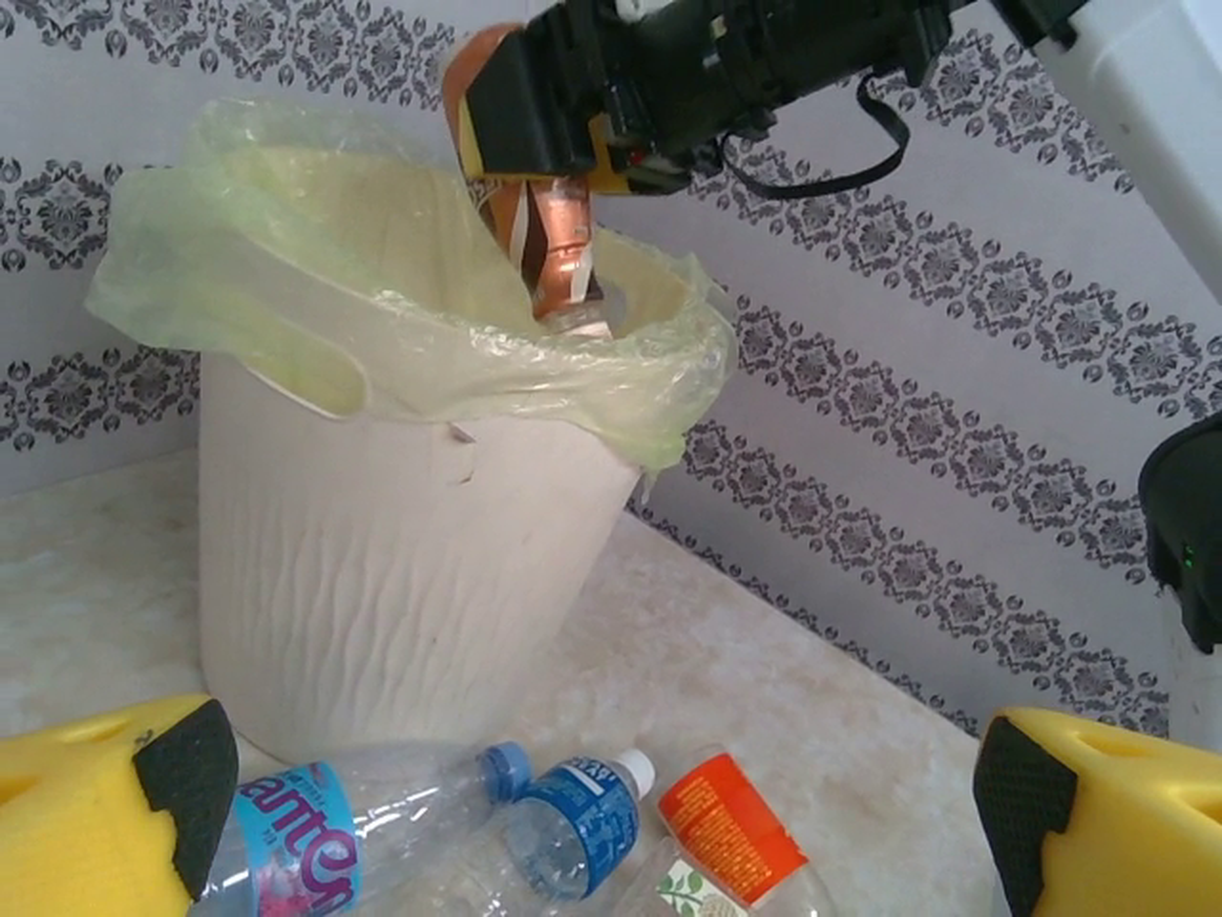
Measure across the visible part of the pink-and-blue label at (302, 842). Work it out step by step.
Actual size ≈ 4.5 cm
Edge pixels: (247, 852), (354, 833)
Size in pixels = √((354 - 247)² + (852 - 833)²) = 109 px
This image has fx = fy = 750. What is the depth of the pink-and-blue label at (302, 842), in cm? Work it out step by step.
Depth = focal length × actual size / size in pixels = 750 × 4.5 / 109 = 31.0 cm
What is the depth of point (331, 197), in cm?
44.9
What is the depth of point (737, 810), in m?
0.432
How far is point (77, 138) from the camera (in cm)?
45.4
